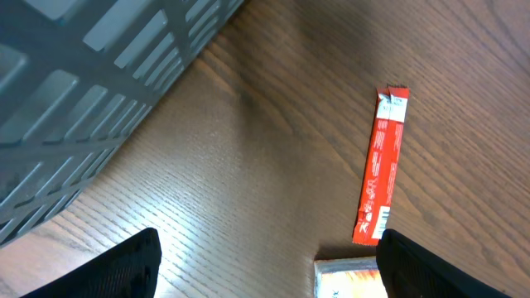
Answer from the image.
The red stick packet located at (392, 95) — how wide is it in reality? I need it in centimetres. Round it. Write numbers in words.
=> Three centimetres.
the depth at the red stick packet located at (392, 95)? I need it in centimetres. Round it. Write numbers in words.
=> Twenty-six centimetres.
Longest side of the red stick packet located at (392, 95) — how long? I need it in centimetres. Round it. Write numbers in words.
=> Sixteen centimetres.
